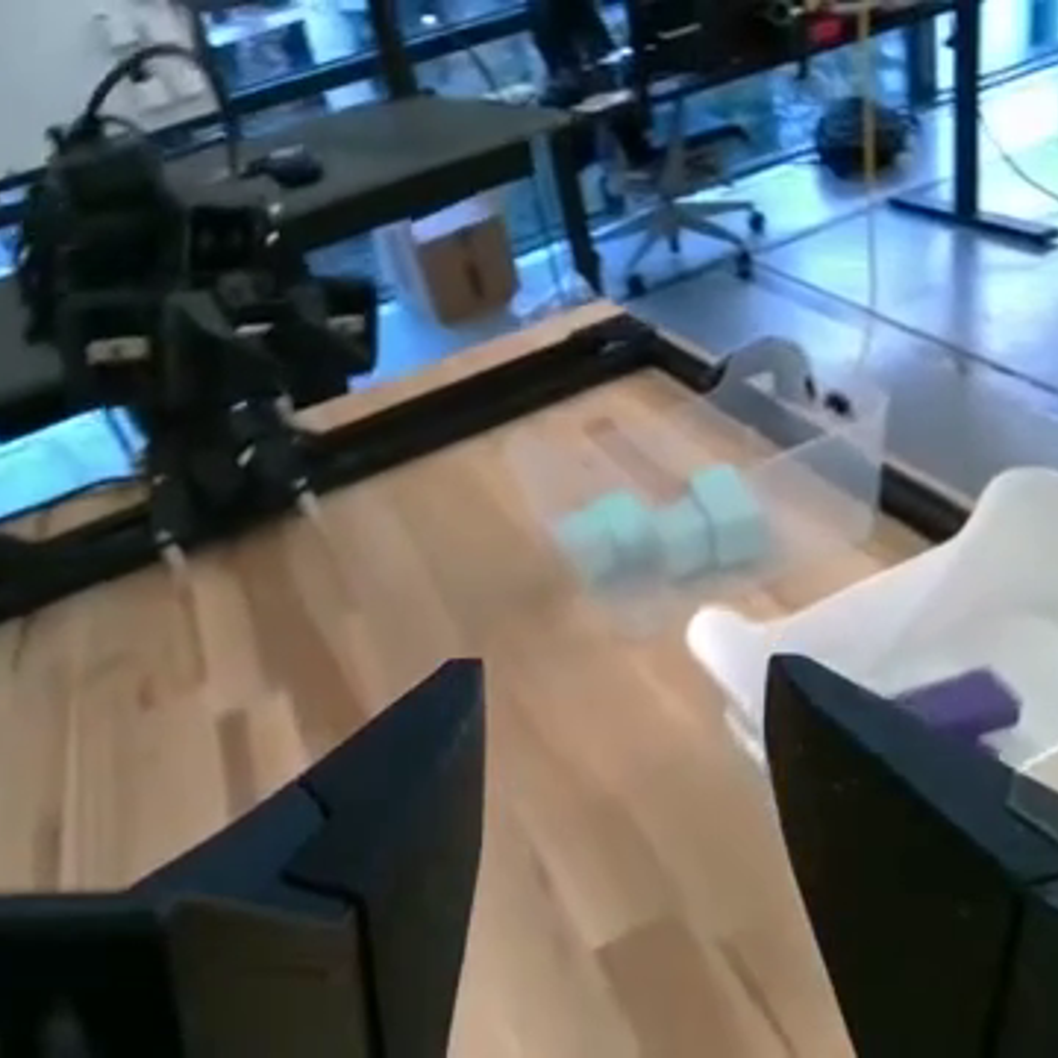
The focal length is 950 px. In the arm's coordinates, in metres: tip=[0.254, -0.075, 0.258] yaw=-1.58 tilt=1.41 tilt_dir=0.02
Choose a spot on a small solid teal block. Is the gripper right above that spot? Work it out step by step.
Small solid teal block: at (683, 527)
Where the gripper would land: below the image
Gap right in the image: about 0.022 m
Gap up in the image: about 0.378 m
Image right, in the arm's axes = (cos(yaw), sin(yaw)) = (cos(-1.58), sin(-1.58)) = (-0.009, -1.000)
Image up, in the arm's axes = (-sin(yaw), cos(yaw)) = (1.000, -0.009)
Move = gap right * image right + gap up * image up = 0.022 * (-0.009, -1.000) + 0.378 * (1.000, -0.009) = (0.378, -0.025) m
New position = tip + move = (0.254, -0.075) + (0.378, -0.025) = (0.632, -0.100) m
Distance to move = sqrt(0.378^2 + (-0.025)^2) = 0.379 m
Lined up (within 0.02 m)? 0.379 >= 0.02, so no
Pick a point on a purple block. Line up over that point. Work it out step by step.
Purple block: at (962, 706)
Where the gripper would land: below the image
Gap right in the image: about 0.116 m
Gap up in the image: about 0.217 m
Image right, in the arm's axes = (cos(yaw), sin(yaw)) = (cos(-1.58), sin(-1.58)) = (-0.009, -1.000)
Image up, in the arm's axes = (-sin(yaw), cos(yaw)) = (1.000, -0.009)
Move = gap right * image right + gap up * image up = 0.116 * (-0.009, -1.000) + 0.217 * (1.000, -0.009) = (0.216, -0.118) m
New position = tip + move = (0.254, -0.075) + (0.216, -0.118) = (0.470, -0.193) m
Distance to move = sqrt(0.216^2 + (-0.118)^2) = 0.246 m
Lined up before moving (within 0.02 m)? 0.246 >= 0.02, so no
